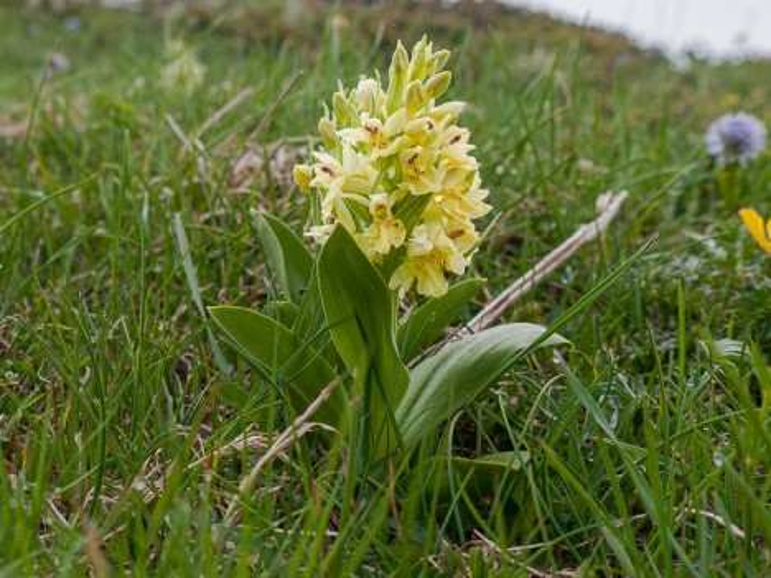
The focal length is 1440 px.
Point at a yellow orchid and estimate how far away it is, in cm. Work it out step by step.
Position in the image: (399, 170)
Edge pixels: (399, 45), (419, 292)
Size in the image = sqrt((419 - 399)**2 + (292 - 45)**2) = 248 px
Physical size ~ 8.1 cm
Distance = focal length * physical size / size in the image = 1440 * 8.1 / 248 = 47.0 cm
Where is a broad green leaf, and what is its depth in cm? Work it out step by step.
Position in the image: (363, 331)
Edge pixels: (336, 228), (394, 448)
Size in the image = sqrt((394 - 336)**2 + (448 - 228)**2) = 228 px
Physical size ~ 7.5 cm
Distance = focal length * physical size / size in the image = 1440 * 7.5 / 228 = 47.4 cm
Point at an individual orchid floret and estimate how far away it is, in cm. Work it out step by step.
Position in the image: (384, 226)
Edge pixels: (379, 195), (387, 251)
Size in the image = sqrt((387 - 379)**2 + (251 - 195)**2) = 57 px
Physical size ~ 1.8 cm
Distance = focal length * physical size / size in the image = 1440 * 1.8 / 57 = 45.5 cm
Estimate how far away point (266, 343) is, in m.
0.488
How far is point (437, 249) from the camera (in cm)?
47.5
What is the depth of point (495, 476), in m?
0.473
